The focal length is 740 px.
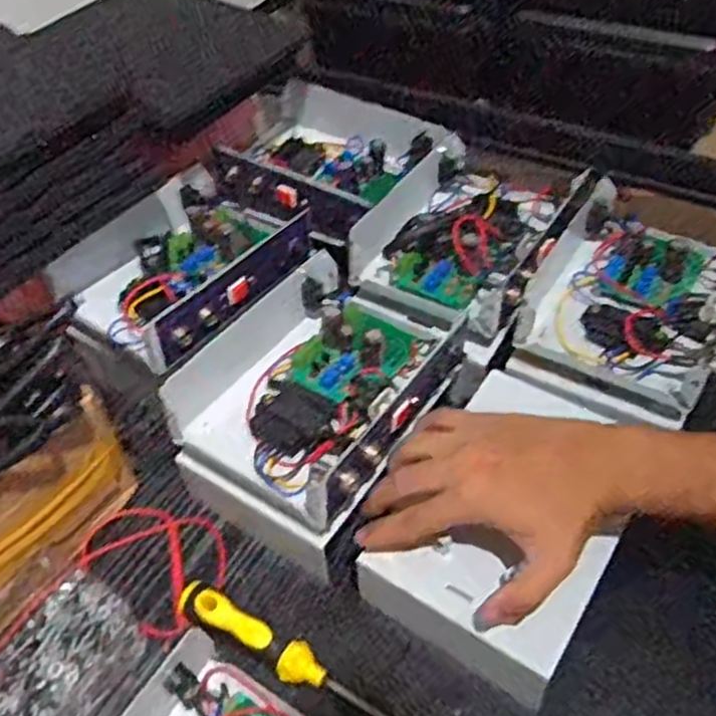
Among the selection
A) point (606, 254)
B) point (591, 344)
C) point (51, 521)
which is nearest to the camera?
point (51, 521)

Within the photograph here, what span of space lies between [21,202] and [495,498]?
1.509 ft

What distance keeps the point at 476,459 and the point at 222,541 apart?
0.741 feet

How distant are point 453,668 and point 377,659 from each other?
52mm

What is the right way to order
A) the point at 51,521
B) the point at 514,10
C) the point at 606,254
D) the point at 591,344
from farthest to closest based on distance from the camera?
the point at 514,10, the point at 606,254, the point at 591,344, the point at 51,521

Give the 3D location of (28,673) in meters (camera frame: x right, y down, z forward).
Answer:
(-0.233, 0.223, 0.526)

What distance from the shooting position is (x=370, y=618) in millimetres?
534

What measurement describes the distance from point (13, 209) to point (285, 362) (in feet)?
0.877

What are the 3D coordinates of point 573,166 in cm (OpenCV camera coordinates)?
(24.1, -21.5, 83.5)

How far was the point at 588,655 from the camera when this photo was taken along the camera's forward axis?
1.643 ft

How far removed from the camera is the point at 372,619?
21.00 inches

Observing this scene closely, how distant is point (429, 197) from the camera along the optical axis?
0.727m

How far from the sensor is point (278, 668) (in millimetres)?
514

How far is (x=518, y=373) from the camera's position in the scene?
62.4 centimetres

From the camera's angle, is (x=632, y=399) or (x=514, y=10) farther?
(x=514, y=10)

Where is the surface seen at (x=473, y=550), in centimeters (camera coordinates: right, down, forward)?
(7.9, 13.2, 51.4)

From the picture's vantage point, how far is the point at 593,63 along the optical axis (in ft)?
2.455

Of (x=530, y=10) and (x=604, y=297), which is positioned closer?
(x=604, y=297)

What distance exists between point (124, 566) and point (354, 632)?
0.190 metres

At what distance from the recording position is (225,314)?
63.9 cm

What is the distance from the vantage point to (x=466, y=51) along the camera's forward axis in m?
0.825

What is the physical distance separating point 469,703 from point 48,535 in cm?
32.3

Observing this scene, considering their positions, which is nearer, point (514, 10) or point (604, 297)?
point (604, 297)
